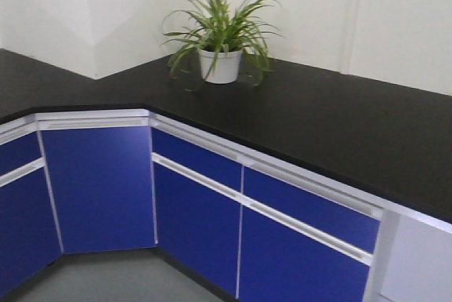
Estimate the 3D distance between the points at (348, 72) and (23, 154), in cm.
128.1
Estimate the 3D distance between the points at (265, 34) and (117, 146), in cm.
81.8
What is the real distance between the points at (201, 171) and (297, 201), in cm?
33.0
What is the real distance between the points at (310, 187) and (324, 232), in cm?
13.7
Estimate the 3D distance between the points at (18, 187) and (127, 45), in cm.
69.3
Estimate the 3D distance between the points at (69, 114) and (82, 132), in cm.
8.6
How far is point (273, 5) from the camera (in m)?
1.653
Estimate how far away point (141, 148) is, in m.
1.398
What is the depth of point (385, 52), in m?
1.454
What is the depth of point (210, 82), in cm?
145.7
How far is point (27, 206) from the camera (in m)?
1.426
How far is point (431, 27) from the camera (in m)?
1.318
